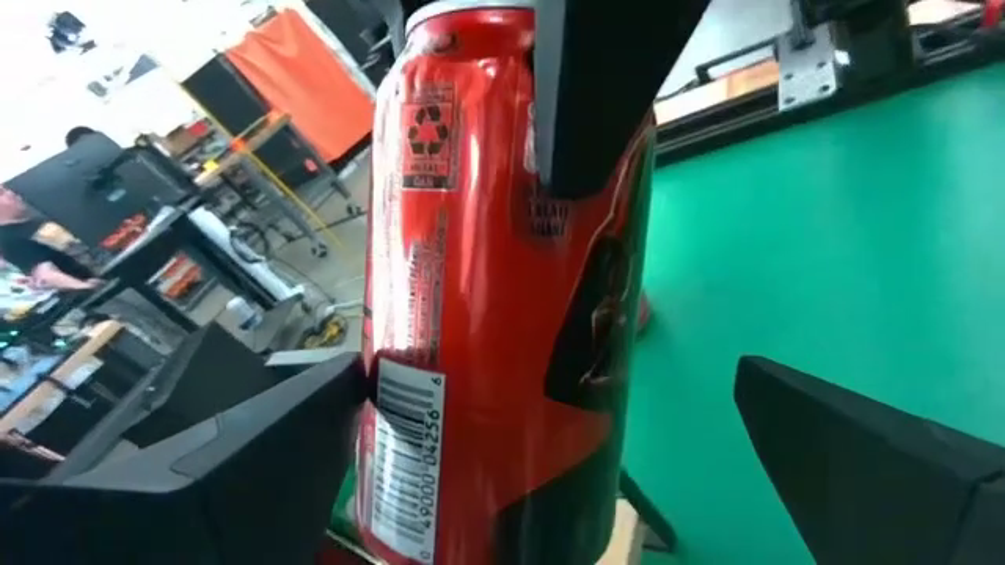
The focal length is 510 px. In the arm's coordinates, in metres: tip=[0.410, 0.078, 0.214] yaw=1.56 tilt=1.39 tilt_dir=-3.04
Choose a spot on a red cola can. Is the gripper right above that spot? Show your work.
Red cola can: pixel (504, 266)
Spot straight below the gripper: (553, 375)
Offset right in the picture ≈ 0.005 m, ignoring height (the point only appears left of the landing spot because of the viewpoint)
Offset up in the picture ≈ 0.000 m
Picture right, in the arm's axes = (cos(yaw), sin(yaw)) = (cos(1.56), sin(1.56)) = (0.011, 1.000)
Picture up, in the arm's axes = (-sin(yaw), cos(yaw)) = (-1.000, 0.011)
Move = offset right * picture right + offset up * picture up = 0.005 * (0.011, 1.000) + 0.000 * (-1.000, 0.011) = (0.000, 0.005) m
Goal = tip + move = (0.410, 0.078) + (0.000, 0.005) = (0.410, 0.083) m
Length of the move = sqrt(0.000^2 + 0.005^2) = 0.005 m
Lined up (within 0.02 m)? 0.005 < 0.02, so yes
